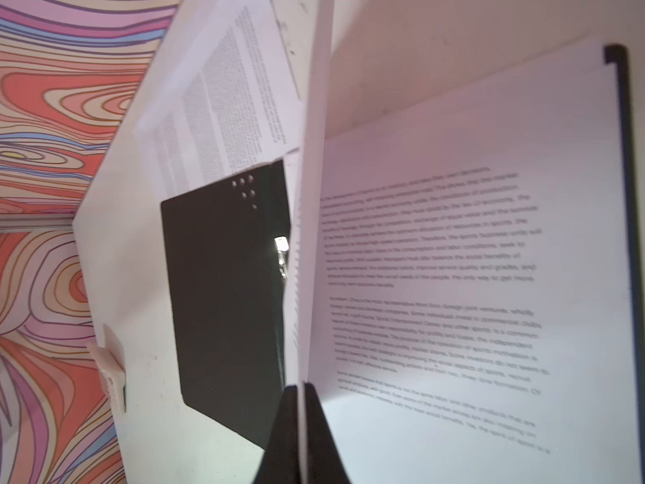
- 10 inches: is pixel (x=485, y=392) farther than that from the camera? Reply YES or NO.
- NO
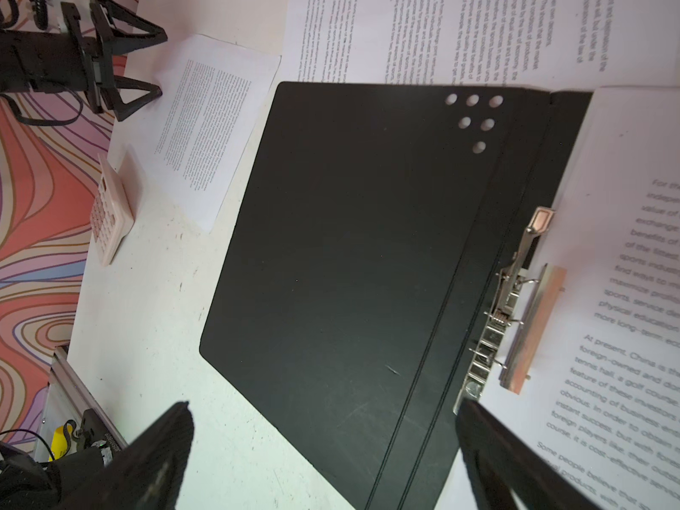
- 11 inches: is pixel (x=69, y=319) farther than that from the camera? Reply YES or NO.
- YES
